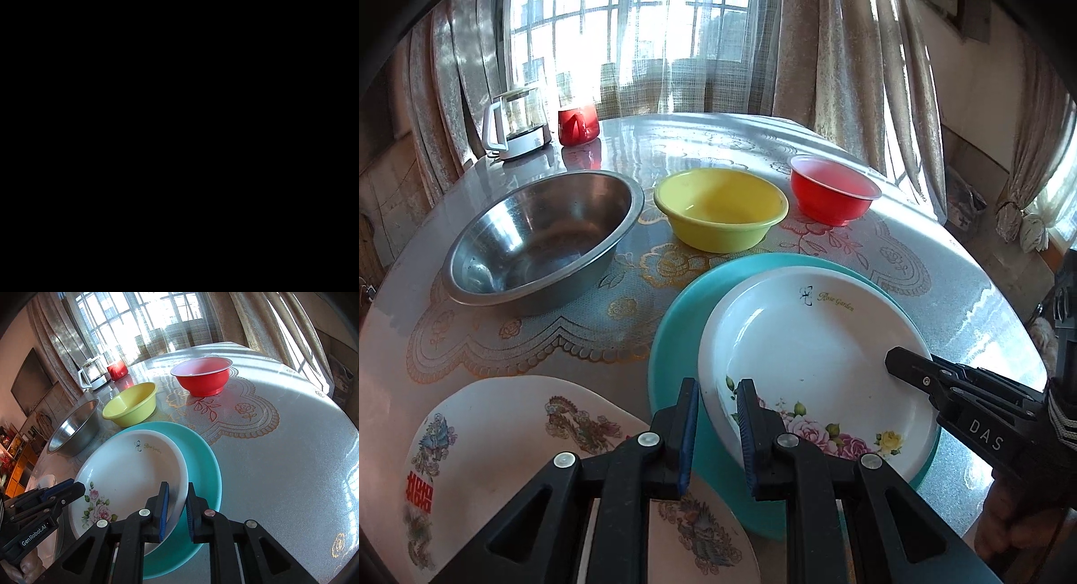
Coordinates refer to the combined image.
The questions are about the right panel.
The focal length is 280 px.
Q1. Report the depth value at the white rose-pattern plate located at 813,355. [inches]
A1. around 6.5 inches

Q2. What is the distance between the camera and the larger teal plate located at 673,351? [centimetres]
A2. around 15.5 centimetres

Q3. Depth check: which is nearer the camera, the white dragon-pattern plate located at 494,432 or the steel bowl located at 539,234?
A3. the white dragon-pattern plate

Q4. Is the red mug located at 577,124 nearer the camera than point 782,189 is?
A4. no

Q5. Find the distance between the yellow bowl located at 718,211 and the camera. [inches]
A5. around 10.5 inches

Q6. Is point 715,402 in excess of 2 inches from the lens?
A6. yes

